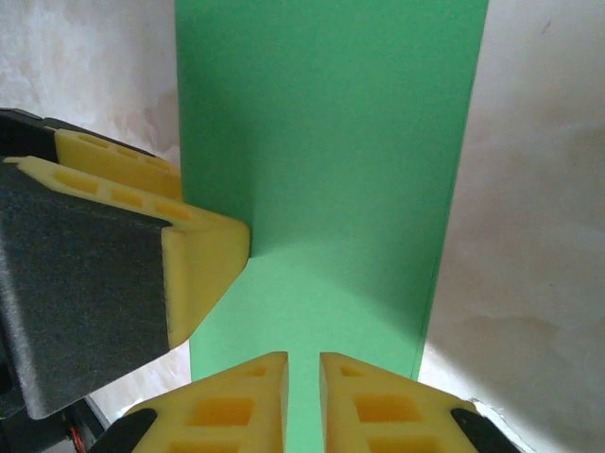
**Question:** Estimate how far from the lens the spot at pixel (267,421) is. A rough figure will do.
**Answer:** roughly 6 cm

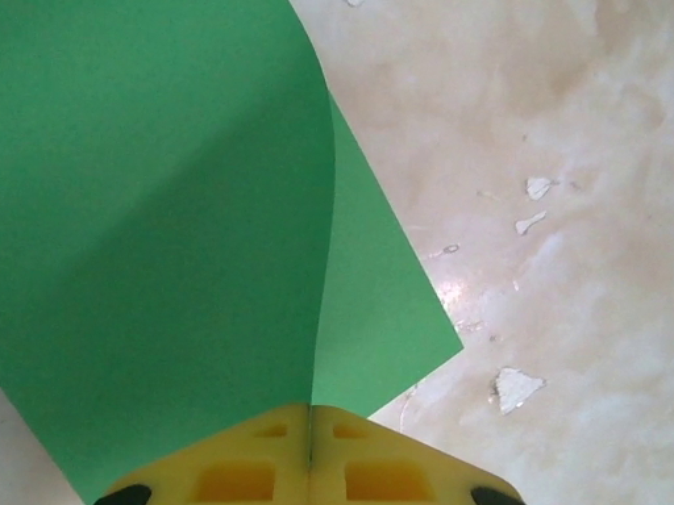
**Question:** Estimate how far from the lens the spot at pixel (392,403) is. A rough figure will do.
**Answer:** roughly 14 cm

